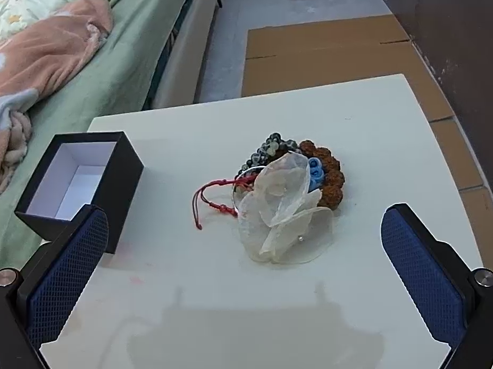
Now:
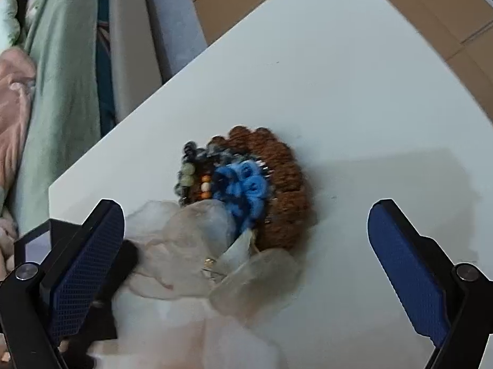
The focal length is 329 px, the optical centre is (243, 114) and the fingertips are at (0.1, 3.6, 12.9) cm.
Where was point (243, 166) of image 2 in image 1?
[312, 160]
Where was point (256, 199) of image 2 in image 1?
[315, 181]
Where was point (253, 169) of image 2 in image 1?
[318, 164]
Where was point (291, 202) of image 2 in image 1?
[335, 192]
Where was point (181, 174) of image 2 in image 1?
[267, 148]
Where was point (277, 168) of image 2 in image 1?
[331, 170]
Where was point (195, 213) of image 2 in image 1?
[288, 163]
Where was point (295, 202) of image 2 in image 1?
[337, 193]
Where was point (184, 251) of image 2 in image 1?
[272, 188]
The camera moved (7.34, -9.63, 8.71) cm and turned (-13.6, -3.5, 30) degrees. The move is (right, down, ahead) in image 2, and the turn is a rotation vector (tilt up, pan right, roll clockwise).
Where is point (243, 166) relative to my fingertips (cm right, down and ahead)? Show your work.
Match in image 1: (312, 160)
Lens distortion: small
Without the rotation = (312, 160) rotated by (13.6, 3.5, -30) degrees = (327, 38)
Parallax in y = 38 − 166 = -128 px
Pixels from centre = 38 − 114 = -76 px
Depth = (focal length × move down − pixels from centre × move ahead) / parallax = (329 × (-9.63) − (-76) × 8.71) / (-128) = (-3168.27 − (-661.96)) / (-128) = -2506.31 / (-128) = 19.6 cm
Right of the camera = (x − centre x) × depth / focal length = (243 − 243) × 19.6 / 329 = 0.0 cm
Down from the camera = (y − centre y) × depth / focal length = (166 − 114) × 19.6 / 329 = 3.1 cm
Offset = (right, down, depth) − fingertips = (0.0, 3.1, 19.6) − (0.1, 3.6, 12.9) = (-0.1, -0.5, 6.7) cm
Is that point where the fingertips would close? no
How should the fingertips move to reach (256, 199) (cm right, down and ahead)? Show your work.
Match in image 1: (315, 181)
Lens distortion: small
Without the rotation = (315, 181) rotated by (13.6, 3.5, -30) degrees = (339, 55)
Parallax in y = 55 − 199 = -144 px
Pixels from centre = 55 − 114 = -59 px
Depth = (focal length × move down − pixels from centre × move ahead) / parallax = (329 × (-9.63) − (-59) × 8.71) / (-144) = (-3168.27 − (-513.89)) / (-144) = -2654.38 / (-144) = 18.4 cm
Right of the camera = (x − centre x) × depth / focal length = (256 − 243) × 18.4 / 329 = 0.7 cm
Down from the camera = (y − centre y) × depth / focal length = (199 − 114) × 18.4 / 329 = 4.8 cm
Offset = (right, down, depth) − fingertips = (0.7, 4.8, 18.4) − (0.1, 3.6, 12.9) = (0.6, 1.2, 5.5) cm
Is that point where the fingertips would close? no
